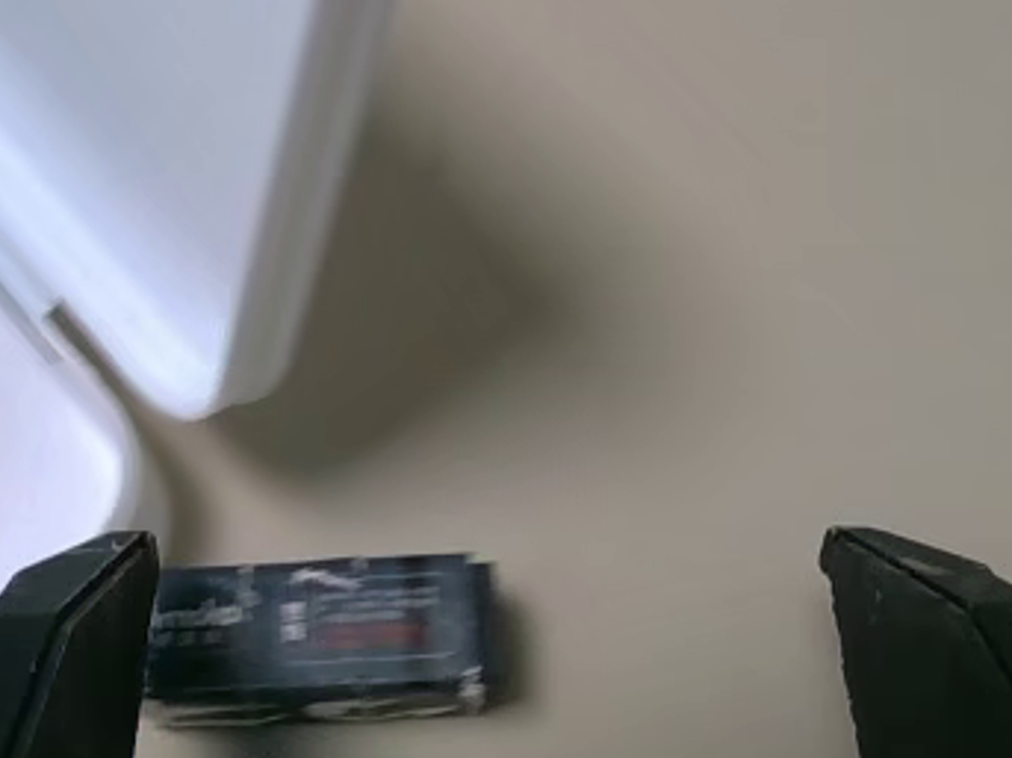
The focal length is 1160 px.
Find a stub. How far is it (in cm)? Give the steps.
Position in the image: (323, 635)
Endpoints: (315, 562), (322, 721)
Apparent size = √((322 - 315)² + (721 - 562)²) = 159 px
Physical size ≈ 1.8 cm
Distance from the camera = focal length × physical size / apparent size = 1160 × 1.8 / 159 = 13.1 cm
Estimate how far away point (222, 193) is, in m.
0.112
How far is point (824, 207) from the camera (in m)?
0.165
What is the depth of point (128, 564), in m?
0.113
